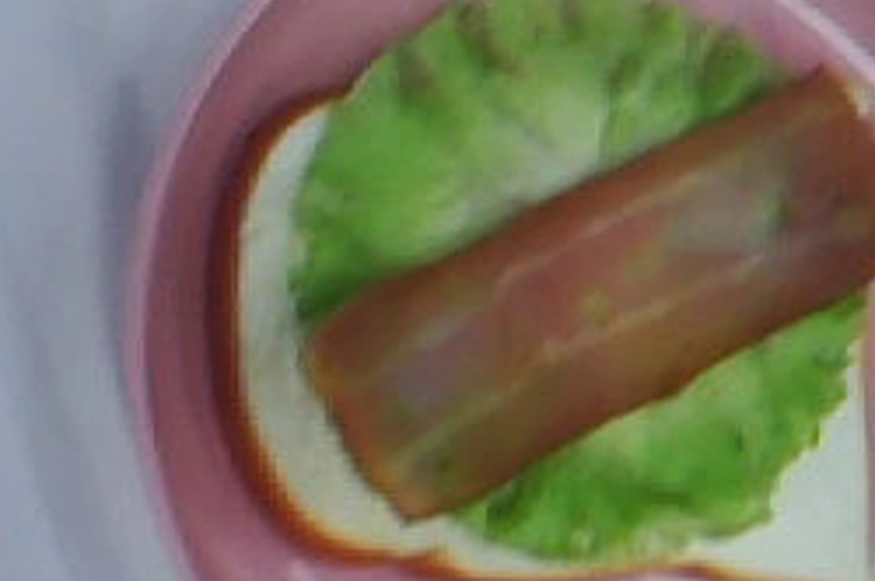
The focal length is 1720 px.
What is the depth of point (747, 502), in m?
0.336
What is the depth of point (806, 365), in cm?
34.0
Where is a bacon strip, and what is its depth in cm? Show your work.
Position in the image: (467, 365)
Opposite edges: (561, 194), (661, 395)
Apparent size = √((661 − 561)² + (395 − 194)²) = 225 px
Actual size ≈ 4.3 cm
Depth = focal length × actual size ÷ apparent size = 1720 × 4.3 ÷ 225 = 32.9 cm
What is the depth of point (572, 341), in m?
0.328
